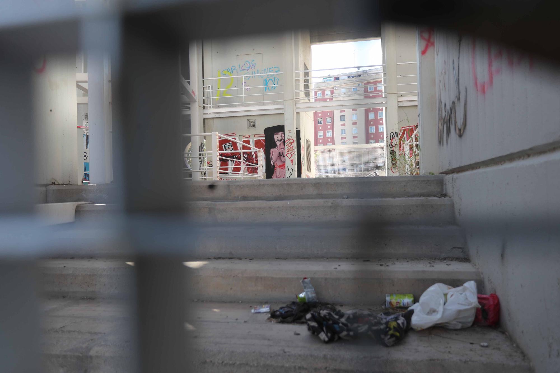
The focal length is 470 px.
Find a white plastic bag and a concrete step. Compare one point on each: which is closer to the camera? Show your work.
White plastic bag: pixel (445, 307), depth ~ 206.4 cm
Concrete step: pixel (266, 279), depth ~ 247.8 cm
Comparison: 206.4 < 247.8
Closer: white plastic bag
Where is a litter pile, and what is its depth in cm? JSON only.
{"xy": [394, 319], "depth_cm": 200.5}
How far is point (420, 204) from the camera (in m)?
2.87
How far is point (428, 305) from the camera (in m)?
2.10
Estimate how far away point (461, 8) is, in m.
0.69
